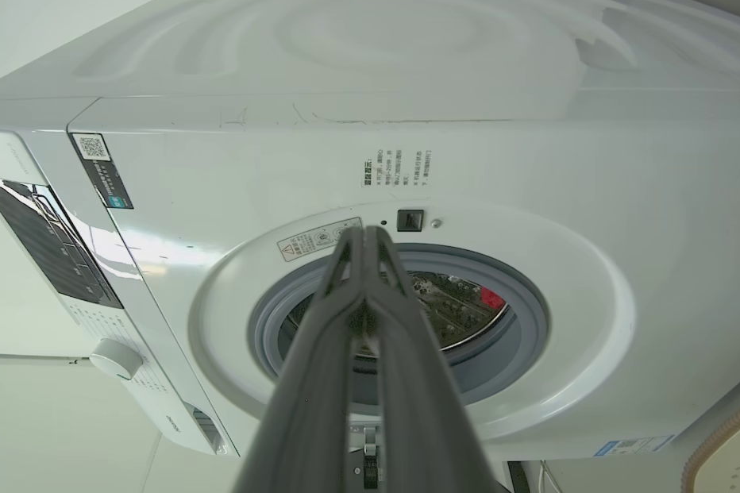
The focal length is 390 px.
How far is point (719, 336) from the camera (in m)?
0.41
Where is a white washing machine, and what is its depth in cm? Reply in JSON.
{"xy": [596, 147], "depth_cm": 26.8}
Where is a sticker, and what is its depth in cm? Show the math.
Location: (398, 167)
Edges: (363, 167), (431, 168)
Span in pixels = sqrt((431 - 363)^2 + (168 - 167)^2) = 68 px
Physical span ≈ 4.8 cm
Distance from the camera = focal length * physical span / span in pixels = 390 * 4.8 / 68 = 27.5 cm
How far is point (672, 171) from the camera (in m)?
0.28
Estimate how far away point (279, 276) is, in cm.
37.9
